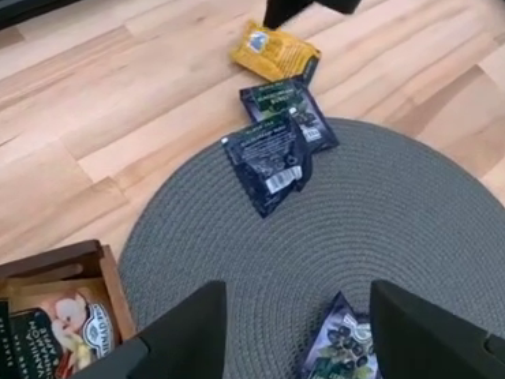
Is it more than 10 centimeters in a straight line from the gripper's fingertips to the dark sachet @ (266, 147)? yes
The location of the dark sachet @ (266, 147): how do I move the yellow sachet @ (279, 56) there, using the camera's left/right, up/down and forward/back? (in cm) 1.2 centimeters left, 9.4 centimeters down and 5.2 centimeters back
